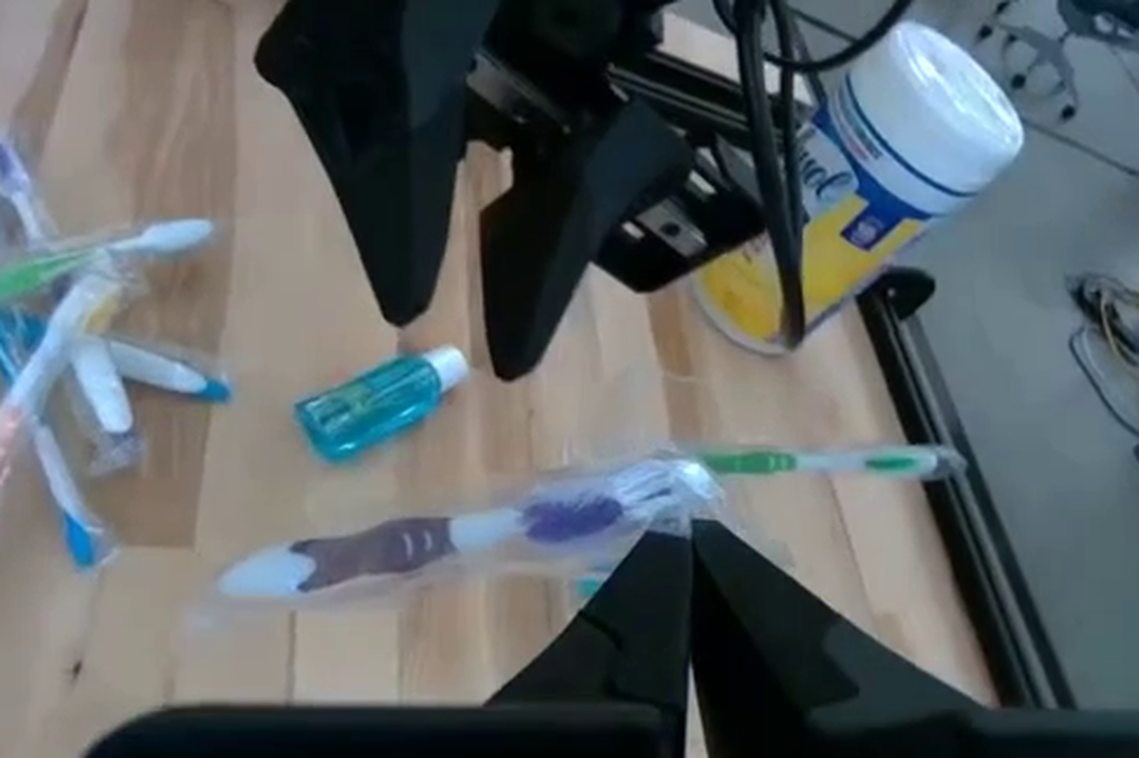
the small teal toothpaste tube range from camera: 14.6 inches
approx. length of the small teal toothpaste tube: 3.6 inches
width across the small teal toothpaste tube: 1.3 inches
